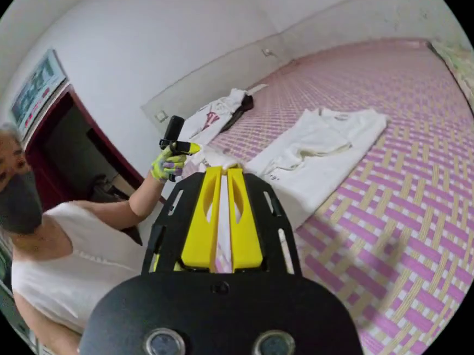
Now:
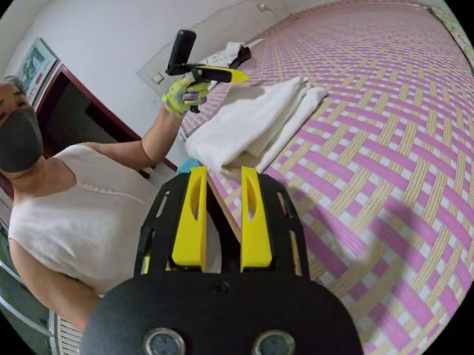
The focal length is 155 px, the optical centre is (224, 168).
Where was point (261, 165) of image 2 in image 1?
hidden
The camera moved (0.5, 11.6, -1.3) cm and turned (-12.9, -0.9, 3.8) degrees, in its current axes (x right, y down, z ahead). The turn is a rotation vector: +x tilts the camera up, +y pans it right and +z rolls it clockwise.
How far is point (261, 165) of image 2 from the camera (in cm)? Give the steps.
Match in image 1: hidden, so can't triangulate
Depth by eye ≈ 27.2 cm
